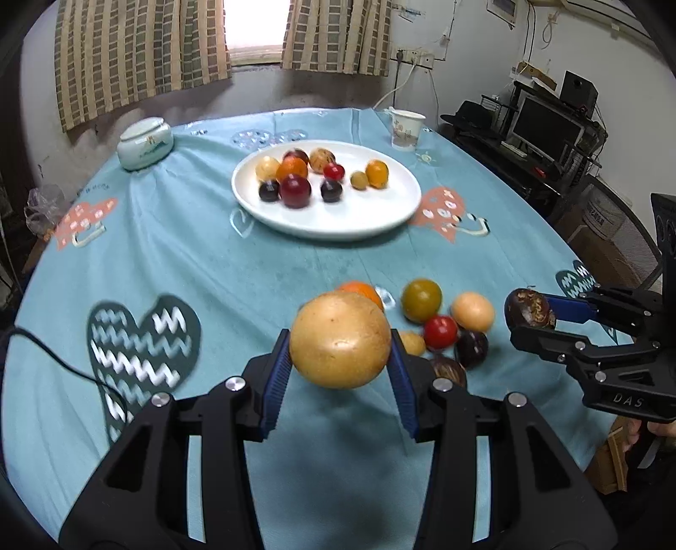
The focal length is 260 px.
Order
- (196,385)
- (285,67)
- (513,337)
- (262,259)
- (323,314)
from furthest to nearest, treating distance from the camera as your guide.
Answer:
(285,67), (262,259), (196,385), (513,337), (323,314)

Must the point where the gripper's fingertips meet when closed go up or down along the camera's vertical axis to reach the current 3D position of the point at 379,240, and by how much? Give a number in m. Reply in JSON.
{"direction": "up", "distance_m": 0.067}

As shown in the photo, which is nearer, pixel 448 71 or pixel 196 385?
pixel 196 385

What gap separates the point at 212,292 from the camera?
227mm

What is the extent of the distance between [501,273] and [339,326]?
0.274 meters

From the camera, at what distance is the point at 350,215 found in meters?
0.320

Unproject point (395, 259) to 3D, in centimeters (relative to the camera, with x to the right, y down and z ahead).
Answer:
(6.3, -1.0, 28.0)

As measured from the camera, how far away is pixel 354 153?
0.416 m

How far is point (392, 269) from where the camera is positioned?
0.270 m

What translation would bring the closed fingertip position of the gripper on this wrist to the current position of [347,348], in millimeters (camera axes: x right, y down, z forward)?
(4, -4, -34)

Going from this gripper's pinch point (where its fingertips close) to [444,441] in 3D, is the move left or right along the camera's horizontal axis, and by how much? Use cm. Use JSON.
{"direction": "right", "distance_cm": 2.8}

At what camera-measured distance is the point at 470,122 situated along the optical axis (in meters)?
1.033

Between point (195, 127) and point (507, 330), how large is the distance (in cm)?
75.7

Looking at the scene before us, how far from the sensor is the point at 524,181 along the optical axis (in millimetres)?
844

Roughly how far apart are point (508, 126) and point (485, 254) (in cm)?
150.7

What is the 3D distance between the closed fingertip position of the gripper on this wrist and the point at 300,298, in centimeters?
11.2

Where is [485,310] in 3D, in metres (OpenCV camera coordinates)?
(0.135, 0.038, 0.208)

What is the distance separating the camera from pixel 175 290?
221mm

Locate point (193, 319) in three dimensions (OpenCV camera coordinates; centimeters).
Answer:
(-13.0, 4.6, 20.4)

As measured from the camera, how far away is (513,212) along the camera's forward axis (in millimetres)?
378

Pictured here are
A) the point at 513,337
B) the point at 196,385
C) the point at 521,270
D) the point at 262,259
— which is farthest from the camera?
the point at 521,270

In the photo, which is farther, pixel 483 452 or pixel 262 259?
pixel 262 259

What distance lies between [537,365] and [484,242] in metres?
0.182

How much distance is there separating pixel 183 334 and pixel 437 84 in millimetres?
1519

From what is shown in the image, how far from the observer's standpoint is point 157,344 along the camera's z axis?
0.181m

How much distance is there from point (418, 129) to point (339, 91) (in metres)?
0.781

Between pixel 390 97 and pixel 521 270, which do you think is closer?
pixel 521 270
